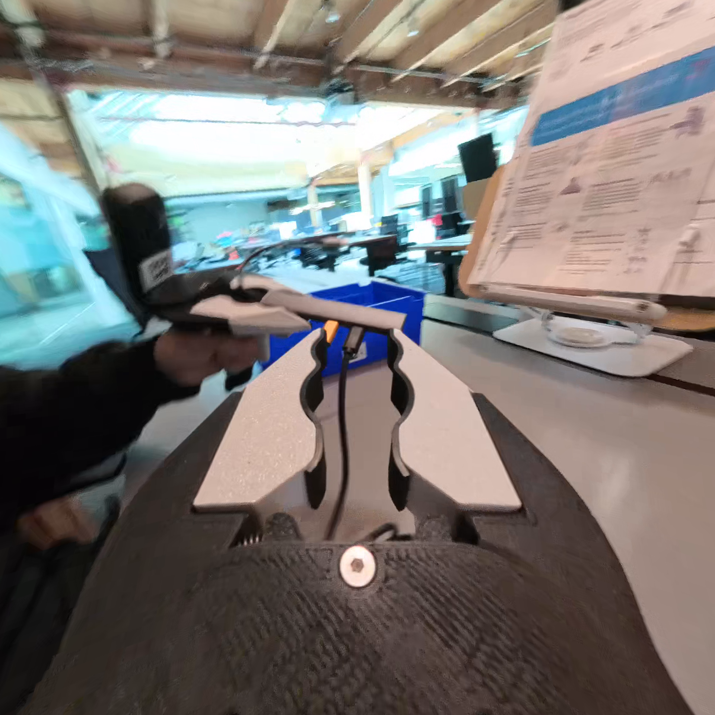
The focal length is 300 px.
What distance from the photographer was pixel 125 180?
16.400ft

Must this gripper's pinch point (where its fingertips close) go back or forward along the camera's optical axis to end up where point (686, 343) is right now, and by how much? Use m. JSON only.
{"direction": "forward", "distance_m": 0.284}

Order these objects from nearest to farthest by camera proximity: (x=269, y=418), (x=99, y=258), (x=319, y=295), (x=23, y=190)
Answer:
(x=269, y=418), (x=319, y=295), (x=99, y=258), (x=23, y=190)

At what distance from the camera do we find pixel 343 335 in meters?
0.474

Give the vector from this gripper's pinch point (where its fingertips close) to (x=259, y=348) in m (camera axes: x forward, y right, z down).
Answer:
(0.117, -0.089, 0.006)

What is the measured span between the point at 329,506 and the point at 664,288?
41.0cm

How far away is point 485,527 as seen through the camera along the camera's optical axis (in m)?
0.059

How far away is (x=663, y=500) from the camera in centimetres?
23.1

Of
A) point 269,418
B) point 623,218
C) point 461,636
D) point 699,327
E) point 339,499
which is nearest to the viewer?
point 461,636

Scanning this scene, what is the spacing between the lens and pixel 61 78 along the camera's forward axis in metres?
3.574

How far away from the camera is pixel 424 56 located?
184.78 inches

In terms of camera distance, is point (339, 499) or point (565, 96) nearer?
point (339, 499)

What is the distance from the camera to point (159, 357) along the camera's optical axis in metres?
0.288

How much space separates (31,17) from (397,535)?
18.533 feet

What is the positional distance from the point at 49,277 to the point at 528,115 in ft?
20.137

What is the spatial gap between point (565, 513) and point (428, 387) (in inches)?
1.77

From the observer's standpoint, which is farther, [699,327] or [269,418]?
[699,327]

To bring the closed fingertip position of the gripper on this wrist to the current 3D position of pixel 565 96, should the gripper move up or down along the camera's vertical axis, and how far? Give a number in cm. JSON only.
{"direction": "up", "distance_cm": 36.6}

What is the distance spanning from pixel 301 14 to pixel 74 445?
5.716 metres

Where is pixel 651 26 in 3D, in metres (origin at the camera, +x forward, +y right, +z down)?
(0.373, 0.366, -0.412)

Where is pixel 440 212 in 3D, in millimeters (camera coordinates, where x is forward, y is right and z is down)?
(2997, 828, -1453)

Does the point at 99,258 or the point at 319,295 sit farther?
the point at 99,258

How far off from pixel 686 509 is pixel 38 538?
1074 millimetres

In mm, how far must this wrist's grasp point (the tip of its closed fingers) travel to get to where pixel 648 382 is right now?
424

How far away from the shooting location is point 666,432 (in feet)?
0.959

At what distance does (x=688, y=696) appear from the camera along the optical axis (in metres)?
0.142

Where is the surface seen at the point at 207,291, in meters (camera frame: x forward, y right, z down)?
(0.274, -0.137, -0.060)
